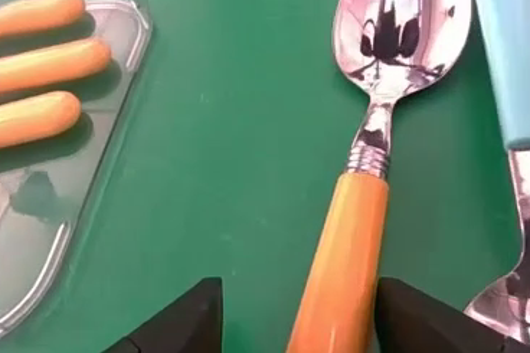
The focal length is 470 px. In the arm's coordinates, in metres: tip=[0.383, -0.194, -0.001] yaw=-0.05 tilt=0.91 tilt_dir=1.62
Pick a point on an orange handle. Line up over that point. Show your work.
Orange handle: at (334, 298)
Going straight down, the gripper lands at: (302, 297)
Gap right in the image ≈ 0.007 m
Gap up in the image ≈ -0.006 m
Image right, in the arm's axes = (cos(yaw), sin(yaw)) = (cos(-0.05), sin(-0.05)) = (0.999, -0.050)
Image up, in the arm's axes = (-sin(yaw), cos(yaw)) = (0.050, 0.999)
Move = gap right · image right + gap up · image up = 0.007 · (0.999, -0.050) + (-0.006) · (0.050, 0.999) = (0.007, -0.006) m
New position = tip + move = (0.383, -0.194) + (0.007, -0.006) = (0.390, -0.200) m
Distance to move = √(0.007² + (-0.006)²) = 0.009 m
Lined up to begin with (within 0.02 m)? 0.009 < 0.02, so yes
